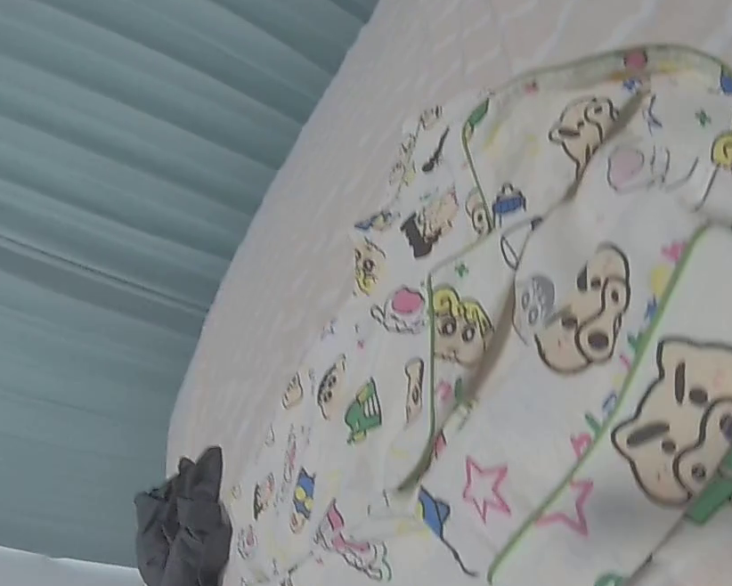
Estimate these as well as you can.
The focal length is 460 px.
**Question:** depth of point column 259, row 386
Options: 656 mm | 1091 mm | 1814 mm
**Answer:** 656 mm

**Question:** How far apart are point column 259, row 386 and point column 634, row 264 in real space, point to point?
Options: 588 mm | 860 mm
**Answer:** 588 mm

**Question:** Give me the direct distance from point column 243, row 200 to point column 527, row 265.
Options: 3487 mm | 733 mm | 1599 mm
**Answer:** 1599 mm

**Question:** Estimate the depth separation of point column 243, row 200 relative to point column 482, row 118.
Options: 5706 mm | 11309 mm | 1453 mm | 2879 mm
**Answer:** 1453 mm

**Question:** Estimate the camera's range to point column 695, row 24.
Options: 386 mm | 101 mm | 754 mm | 198 mm
**Answer:** 198 mm

